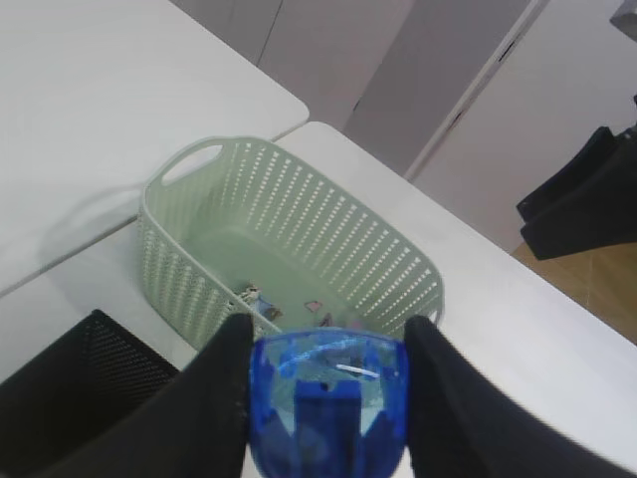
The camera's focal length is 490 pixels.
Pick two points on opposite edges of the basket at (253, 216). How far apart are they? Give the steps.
Real size ≈ 19.8 cm
Opposite edges: (138, 246), (399, 233)
Apparent size = √((399 − 138)² + (246 − 233)²) = 261 px
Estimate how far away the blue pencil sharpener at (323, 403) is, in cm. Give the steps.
Real size ≈ 3.3 cm
Opposite edges: (251, 403), (406, 403)
Apparent size = 406 − 251 = 155 px
Distance from the camera = focal length × real size ÷ apparent size = 490 × 3.3 ÷ 155 = 10.4 cm
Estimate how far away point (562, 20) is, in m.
1.15
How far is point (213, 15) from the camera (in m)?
1.41
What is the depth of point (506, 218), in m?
1.46
